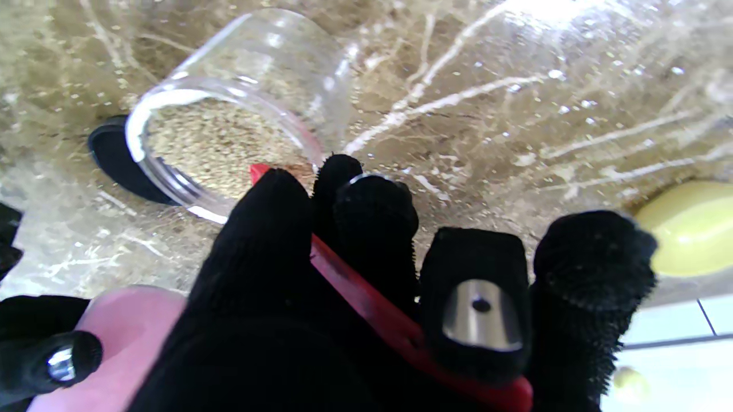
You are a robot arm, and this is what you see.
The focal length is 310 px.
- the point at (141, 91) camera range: 21.4 cm.
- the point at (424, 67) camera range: 18.8 cm.
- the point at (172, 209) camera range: 30.7 cm.
